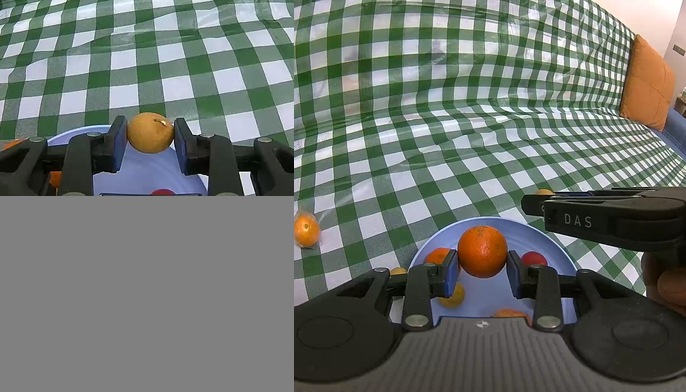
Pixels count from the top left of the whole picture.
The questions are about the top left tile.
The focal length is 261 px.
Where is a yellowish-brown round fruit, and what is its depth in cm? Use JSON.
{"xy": [150, 132], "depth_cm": 12.7}
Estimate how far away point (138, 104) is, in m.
0.284
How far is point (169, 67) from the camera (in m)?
0.316
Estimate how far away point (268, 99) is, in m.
0.268
